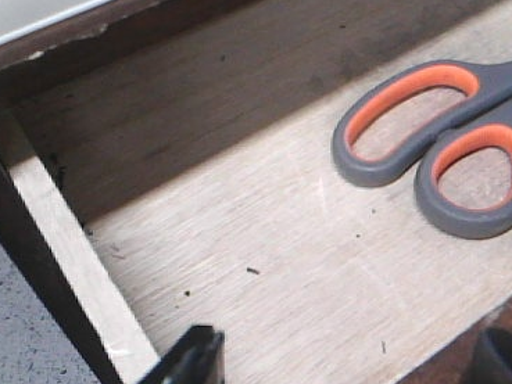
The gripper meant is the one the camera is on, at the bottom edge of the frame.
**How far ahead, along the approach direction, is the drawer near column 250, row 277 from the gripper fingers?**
Approx. 11.1 cm.

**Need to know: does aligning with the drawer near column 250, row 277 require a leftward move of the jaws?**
yep

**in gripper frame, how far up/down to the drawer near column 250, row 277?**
4.2 cm down.

